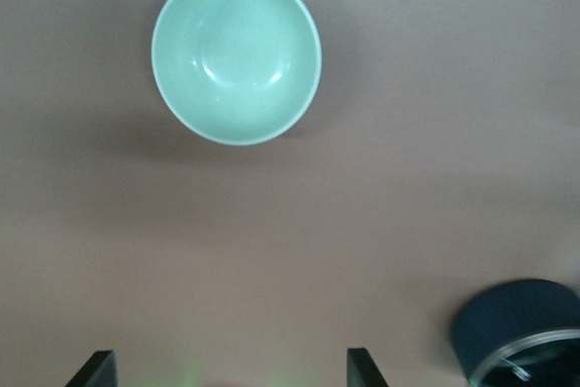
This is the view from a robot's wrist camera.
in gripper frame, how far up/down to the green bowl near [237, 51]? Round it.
7 in up
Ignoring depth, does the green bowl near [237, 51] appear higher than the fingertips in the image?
yes
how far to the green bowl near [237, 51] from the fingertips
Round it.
11 in
